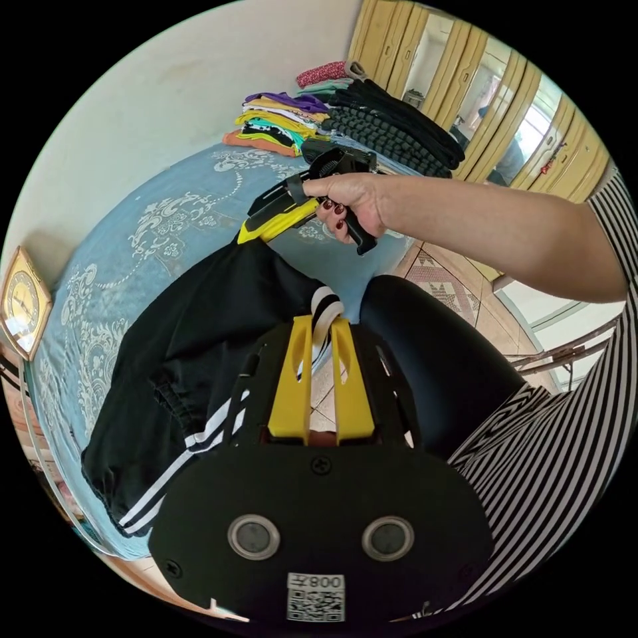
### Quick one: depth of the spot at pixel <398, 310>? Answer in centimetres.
35.4

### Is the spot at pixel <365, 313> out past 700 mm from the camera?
No.

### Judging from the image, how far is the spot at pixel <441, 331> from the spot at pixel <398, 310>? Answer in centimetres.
9.5

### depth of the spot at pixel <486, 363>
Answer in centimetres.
23.2

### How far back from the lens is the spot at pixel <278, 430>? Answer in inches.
2.5

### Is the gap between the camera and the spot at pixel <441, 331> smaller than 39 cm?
Yes.

